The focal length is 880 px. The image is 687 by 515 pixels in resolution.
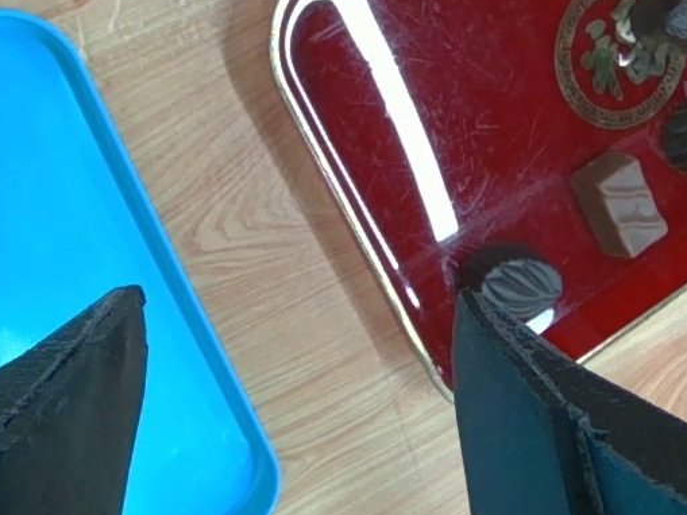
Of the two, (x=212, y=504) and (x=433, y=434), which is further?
(x=433, y=434)

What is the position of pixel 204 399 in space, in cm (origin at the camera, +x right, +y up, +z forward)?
(-4.6, -4.6, 28.7)

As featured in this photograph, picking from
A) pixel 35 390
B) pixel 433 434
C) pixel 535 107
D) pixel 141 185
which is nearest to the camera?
pixel 35 390

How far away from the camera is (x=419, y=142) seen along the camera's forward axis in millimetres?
291

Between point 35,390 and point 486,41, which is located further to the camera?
point 486,41

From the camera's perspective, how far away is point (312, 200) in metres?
0.286

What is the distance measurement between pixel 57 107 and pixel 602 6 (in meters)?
0.186

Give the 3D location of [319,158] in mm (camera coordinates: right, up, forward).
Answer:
(-8, 31, 272)

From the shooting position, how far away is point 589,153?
0.315m

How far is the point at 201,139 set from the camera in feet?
0.881

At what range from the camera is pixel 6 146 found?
24.6cm

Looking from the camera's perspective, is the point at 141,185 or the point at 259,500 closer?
the point at 141,185

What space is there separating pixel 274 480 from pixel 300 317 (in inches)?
2.18

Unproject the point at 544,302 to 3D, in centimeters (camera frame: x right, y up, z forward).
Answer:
(7.0, -1.6, 31.4)

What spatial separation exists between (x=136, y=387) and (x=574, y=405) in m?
0.073

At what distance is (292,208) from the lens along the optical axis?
28.4cm

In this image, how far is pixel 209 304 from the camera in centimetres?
28.2

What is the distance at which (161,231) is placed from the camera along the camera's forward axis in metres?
0.262

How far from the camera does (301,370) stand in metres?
0.300

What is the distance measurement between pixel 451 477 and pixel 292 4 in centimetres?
18.2

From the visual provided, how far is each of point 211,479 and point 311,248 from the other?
0.084 metres

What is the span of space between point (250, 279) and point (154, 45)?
0.080 meters

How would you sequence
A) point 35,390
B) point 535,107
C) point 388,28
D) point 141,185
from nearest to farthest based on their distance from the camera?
point 35,390 < point 141,185 < point 388,28 < point 535,107
